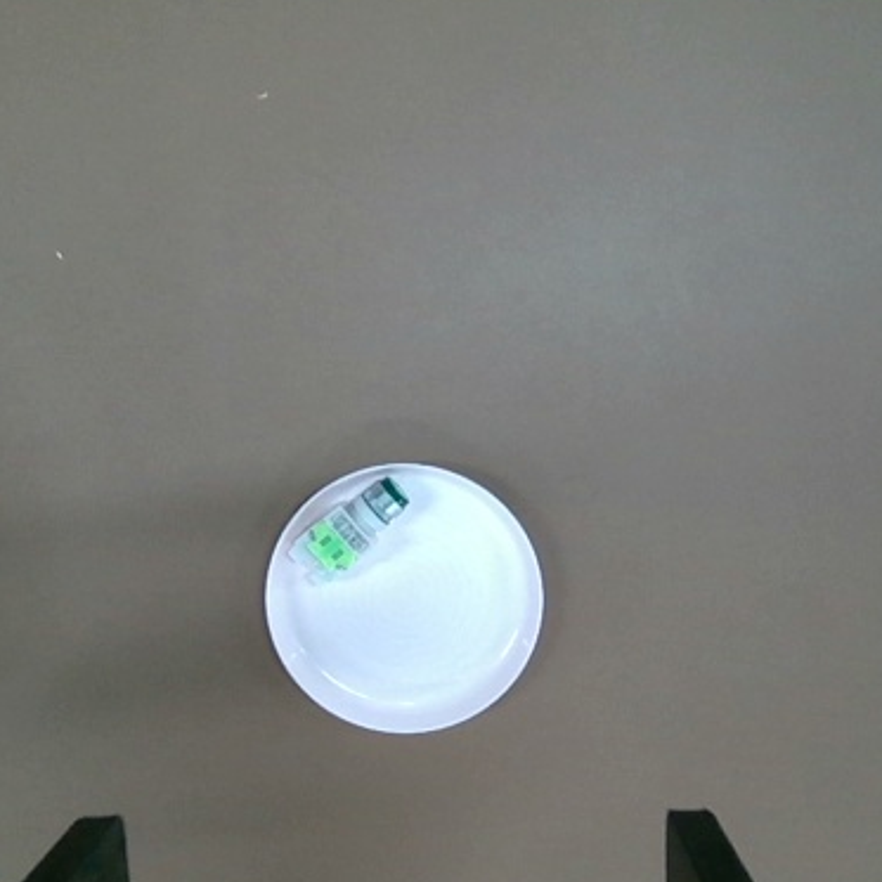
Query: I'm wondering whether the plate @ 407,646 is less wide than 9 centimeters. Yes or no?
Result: no
